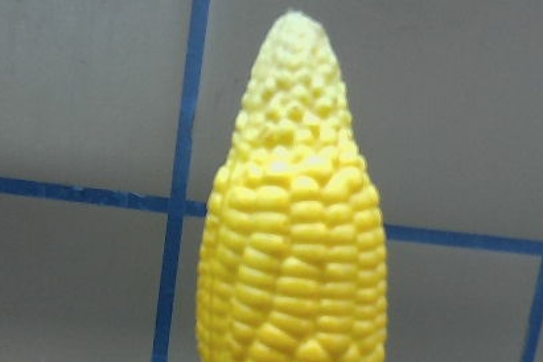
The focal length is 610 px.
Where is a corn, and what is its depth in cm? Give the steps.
Position in the image: (292, 320)
Opposite edges: (198, 270), (386, 270)
Size in the image = 386 - 198 = 188 px
True size: about 4.1 cm
Depth = focal length * true size / size in the image = 610 * 4.1 / 188 = 13.3 cm
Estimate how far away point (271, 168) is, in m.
0.121
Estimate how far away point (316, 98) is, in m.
0.124
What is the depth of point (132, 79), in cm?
36.3
